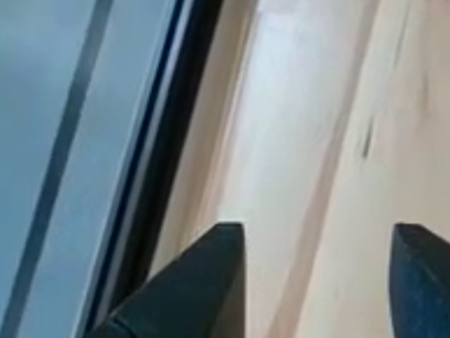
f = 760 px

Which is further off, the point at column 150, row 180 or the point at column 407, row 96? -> the point at column 150, row 180
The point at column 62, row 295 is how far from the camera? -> 69.0 in
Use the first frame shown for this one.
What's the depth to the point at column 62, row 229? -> 71.0 in
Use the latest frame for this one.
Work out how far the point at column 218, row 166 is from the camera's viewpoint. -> 14.7 in
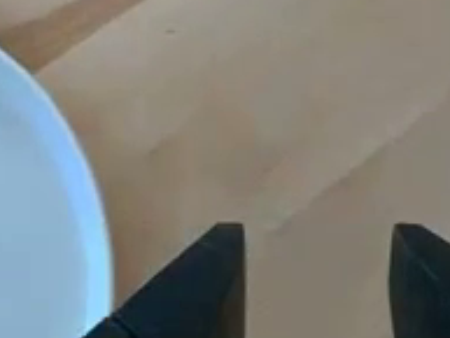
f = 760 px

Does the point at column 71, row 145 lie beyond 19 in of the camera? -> no
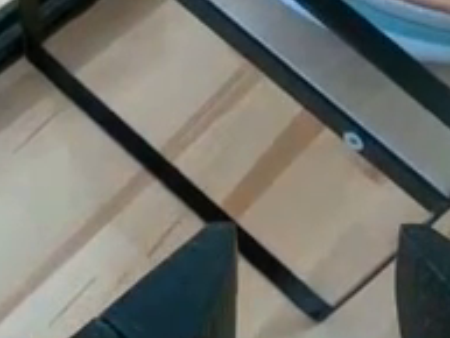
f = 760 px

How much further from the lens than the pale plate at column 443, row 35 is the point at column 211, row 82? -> 7.3 in
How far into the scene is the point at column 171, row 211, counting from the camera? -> 14.8 in
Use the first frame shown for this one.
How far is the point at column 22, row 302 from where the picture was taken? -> 72.5 in
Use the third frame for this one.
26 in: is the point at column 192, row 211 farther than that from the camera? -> no
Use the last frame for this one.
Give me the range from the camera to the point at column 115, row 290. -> 14.0 in
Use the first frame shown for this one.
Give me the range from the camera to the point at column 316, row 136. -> 13.3 in
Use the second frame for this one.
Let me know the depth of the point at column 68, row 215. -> 9.3 in
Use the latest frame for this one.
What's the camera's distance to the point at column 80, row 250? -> 14.2 in
